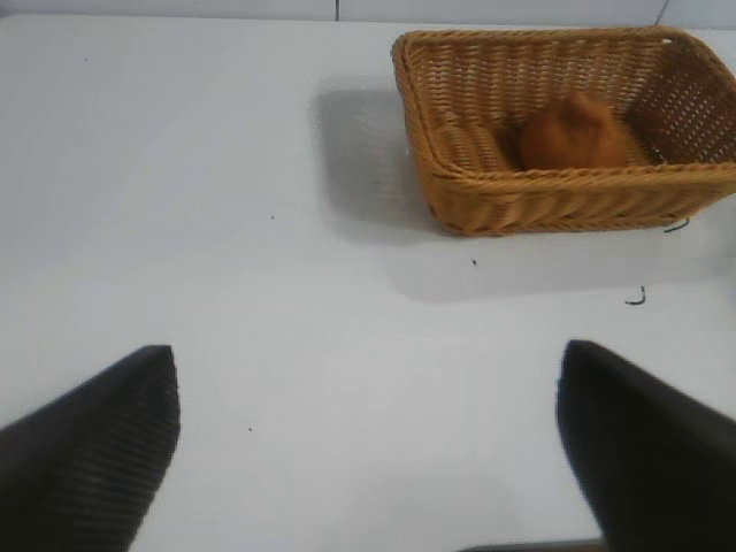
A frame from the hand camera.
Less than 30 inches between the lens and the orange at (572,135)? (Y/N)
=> Y
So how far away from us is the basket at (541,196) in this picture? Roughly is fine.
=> about 16 inches
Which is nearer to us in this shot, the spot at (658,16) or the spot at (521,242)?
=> the spot at (521,242)
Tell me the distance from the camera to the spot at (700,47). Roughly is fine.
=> about 20 inches
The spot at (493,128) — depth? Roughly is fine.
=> about 22 inches
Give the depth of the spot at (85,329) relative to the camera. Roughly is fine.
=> about 16 inches
